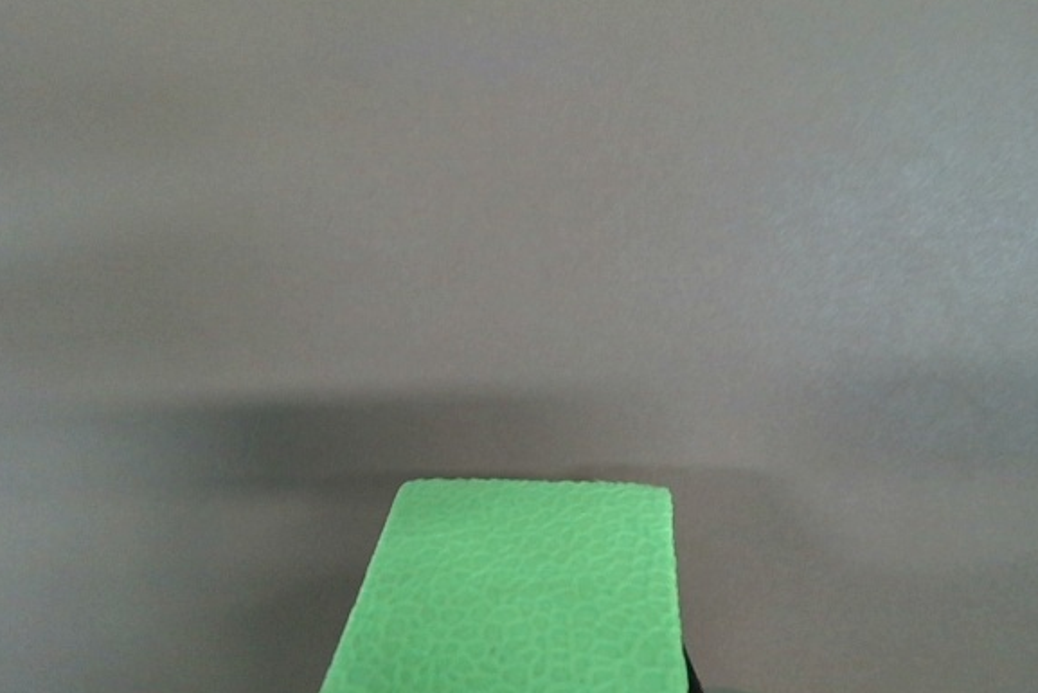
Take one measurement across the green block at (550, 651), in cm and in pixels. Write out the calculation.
Real span ≈ 5.7 cm
Edges: (337, 651), (682, 651)
Apparent span = 682 - 337 = 345 px
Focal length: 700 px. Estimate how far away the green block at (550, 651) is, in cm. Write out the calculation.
Depth = focal length × real span / apparent span = 700 × 5.7 / 345 = 11.6 cm
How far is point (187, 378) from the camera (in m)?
0.23
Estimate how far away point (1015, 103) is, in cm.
18.9
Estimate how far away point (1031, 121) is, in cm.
18.9
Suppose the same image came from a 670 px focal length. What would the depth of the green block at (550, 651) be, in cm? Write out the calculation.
Depth = focal length × real span / apparent span = 670 × 5.7 / 345 = 11.1 cm
